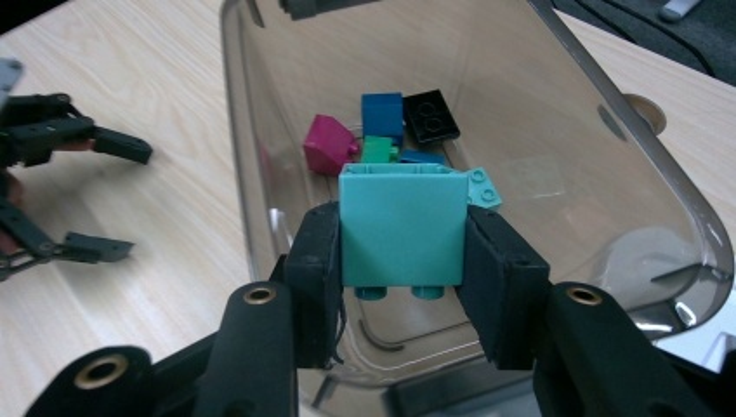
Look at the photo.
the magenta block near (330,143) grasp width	37 millimetres
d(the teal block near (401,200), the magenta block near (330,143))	194 millimetres
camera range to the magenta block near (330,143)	277 millimetres
